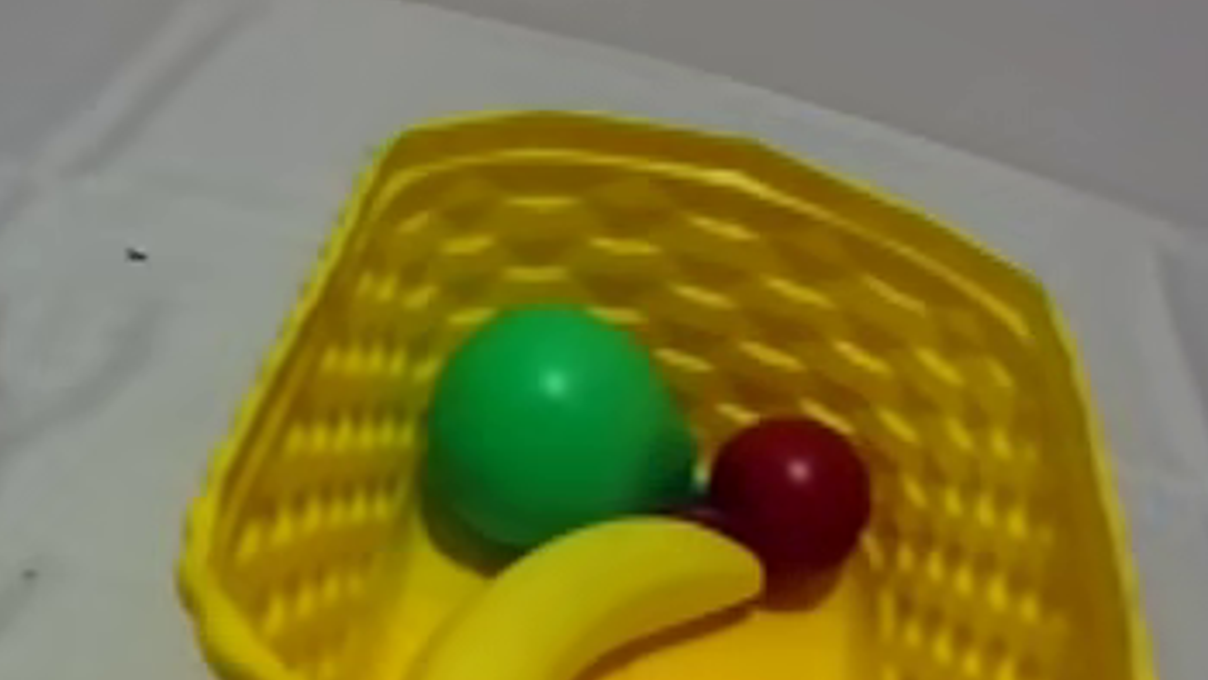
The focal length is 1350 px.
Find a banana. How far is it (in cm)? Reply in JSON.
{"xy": [567, 633], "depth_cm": 32.2}
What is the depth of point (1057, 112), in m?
0.618
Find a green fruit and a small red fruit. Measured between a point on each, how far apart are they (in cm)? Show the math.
Green fruit: pixel (557, 426), depth ≈ 34.2 cm
Small red fruit: pixel (792, 488), depth ≈ 36.1 cm
Gap in the image plane ≈ 6.6 cm
Depth gap = 36.1 - 34.2 = 1.9 cm
Total distance = √(gap in the image plane² + depth gap²) = √(6.6² + 1.9²) = 6.9 cm
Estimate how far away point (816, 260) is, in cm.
36.4
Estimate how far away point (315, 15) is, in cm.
61.0
